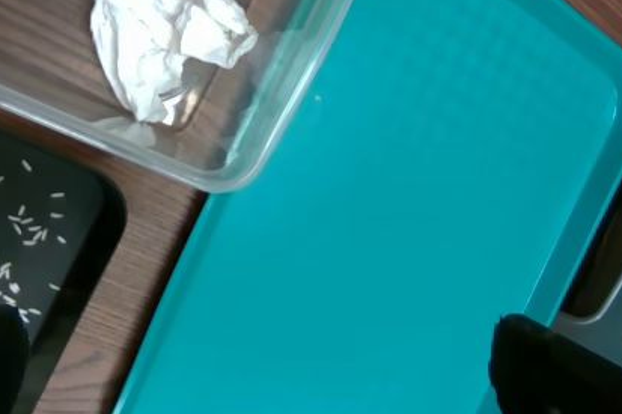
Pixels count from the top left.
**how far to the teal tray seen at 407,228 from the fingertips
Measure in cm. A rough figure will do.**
27 centimeters

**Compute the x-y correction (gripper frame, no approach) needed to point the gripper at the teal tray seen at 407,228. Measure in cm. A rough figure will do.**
right 10 centimeters, down 12 centimeters

